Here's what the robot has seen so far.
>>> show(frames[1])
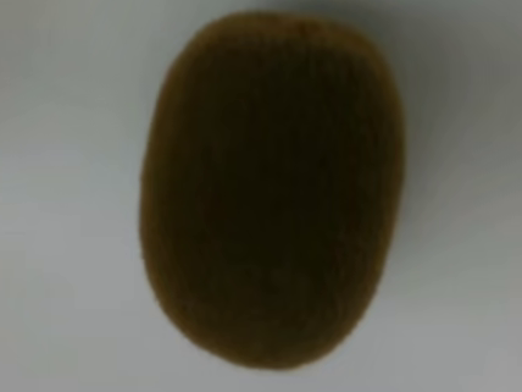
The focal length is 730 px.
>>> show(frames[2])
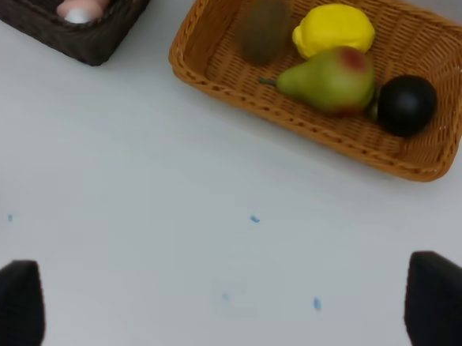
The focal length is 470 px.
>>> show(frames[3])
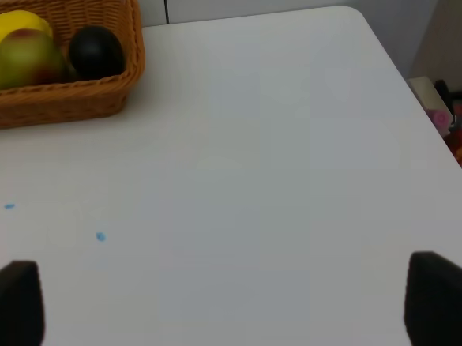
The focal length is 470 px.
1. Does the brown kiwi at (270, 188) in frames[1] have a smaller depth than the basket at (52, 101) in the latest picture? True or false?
true
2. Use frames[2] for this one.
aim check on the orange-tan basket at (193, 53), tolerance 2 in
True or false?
true
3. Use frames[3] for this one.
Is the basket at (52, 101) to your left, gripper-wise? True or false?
true
